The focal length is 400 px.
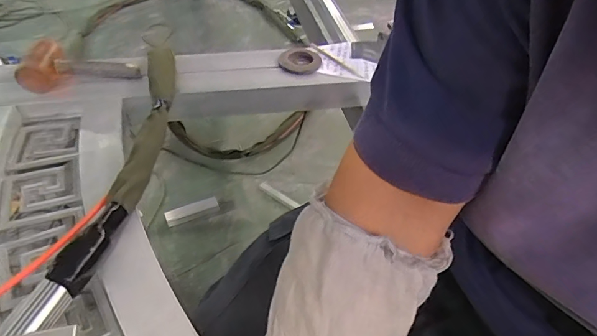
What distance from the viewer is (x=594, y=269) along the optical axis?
23.0cm

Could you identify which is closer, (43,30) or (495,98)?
(495,98)

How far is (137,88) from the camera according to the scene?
0.81 meters

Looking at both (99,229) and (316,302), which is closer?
(316,302)

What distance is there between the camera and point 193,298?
109.9 cm

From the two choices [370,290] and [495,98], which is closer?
[495,98]

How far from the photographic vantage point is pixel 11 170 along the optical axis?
673 millimetres

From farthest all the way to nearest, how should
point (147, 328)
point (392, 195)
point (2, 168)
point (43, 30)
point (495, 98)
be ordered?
point (43, 30) → point (2, 168) → point (147, 328) → point (392, 195) → point (495, 98)

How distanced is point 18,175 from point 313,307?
24.90 inches

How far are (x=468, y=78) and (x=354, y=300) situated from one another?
0.15 m

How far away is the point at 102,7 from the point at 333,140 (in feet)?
5.14

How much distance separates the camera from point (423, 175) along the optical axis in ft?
0.79

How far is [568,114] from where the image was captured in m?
0.20

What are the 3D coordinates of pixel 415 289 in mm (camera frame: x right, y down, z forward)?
(82, 85, 281)

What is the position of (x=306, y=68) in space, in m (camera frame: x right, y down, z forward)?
(0.019, -0.219, 0.881)

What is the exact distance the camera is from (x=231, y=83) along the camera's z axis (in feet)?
2.75

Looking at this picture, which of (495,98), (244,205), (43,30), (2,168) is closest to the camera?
(495,98)

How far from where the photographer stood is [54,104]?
2.521ft

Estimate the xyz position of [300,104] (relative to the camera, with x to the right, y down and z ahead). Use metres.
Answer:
(0.005, -0.144, 0.900)

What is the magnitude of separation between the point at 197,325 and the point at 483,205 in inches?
14.82

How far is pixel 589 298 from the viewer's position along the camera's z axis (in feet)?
0.77

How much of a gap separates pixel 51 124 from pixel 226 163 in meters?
0.68

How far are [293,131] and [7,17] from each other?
170.0cm
